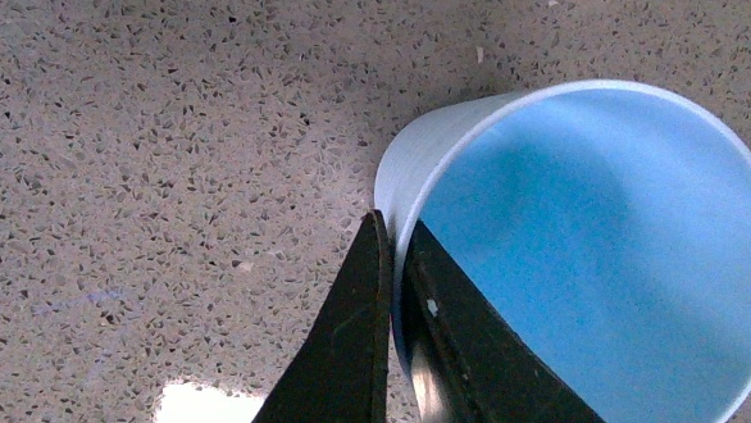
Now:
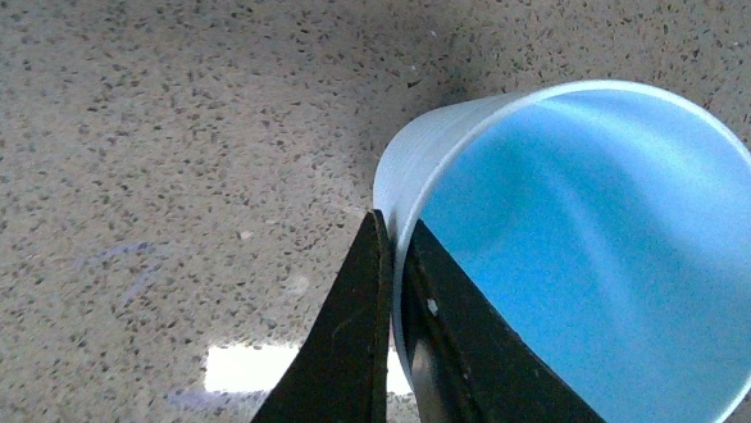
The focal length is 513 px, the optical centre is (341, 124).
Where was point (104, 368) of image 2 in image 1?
out of view
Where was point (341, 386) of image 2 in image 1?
on the gripper
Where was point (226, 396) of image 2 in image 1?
out of view
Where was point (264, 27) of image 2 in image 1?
hidden
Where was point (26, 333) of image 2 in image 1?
out of view
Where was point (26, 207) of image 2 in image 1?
out of view
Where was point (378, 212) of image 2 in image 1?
on the gripper
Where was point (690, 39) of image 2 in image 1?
out of view
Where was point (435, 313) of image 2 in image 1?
on the gripper
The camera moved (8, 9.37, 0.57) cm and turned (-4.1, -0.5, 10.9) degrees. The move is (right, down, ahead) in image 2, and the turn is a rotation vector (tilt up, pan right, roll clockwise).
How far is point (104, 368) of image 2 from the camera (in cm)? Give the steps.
Same point in image 1: out of view, so can't triangulate
Estimated depth ≈ 17.5 cm
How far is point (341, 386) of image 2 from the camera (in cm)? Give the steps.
Same point in image 1: it moves with the camera, so can't triangulate
Estimated depth ≈ 5.9 cm
